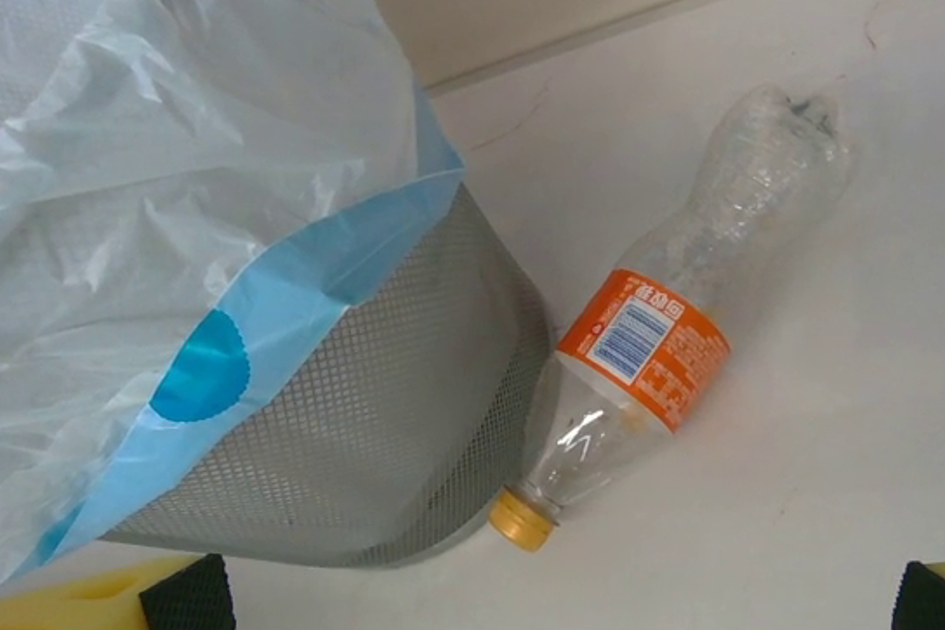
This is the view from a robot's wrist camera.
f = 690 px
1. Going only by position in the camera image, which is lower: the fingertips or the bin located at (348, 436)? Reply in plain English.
In the camera image, the fingertips appear lower than the bin located at (348, 436).
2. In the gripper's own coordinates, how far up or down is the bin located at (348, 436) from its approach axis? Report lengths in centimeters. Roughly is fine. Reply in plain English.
It's 7 cm down in the gripper's frame.
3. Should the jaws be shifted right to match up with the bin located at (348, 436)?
No
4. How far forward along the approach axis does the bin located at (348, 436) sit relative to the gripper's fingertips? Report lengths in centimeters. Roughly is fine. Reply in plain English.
About 14 cm, forward only.
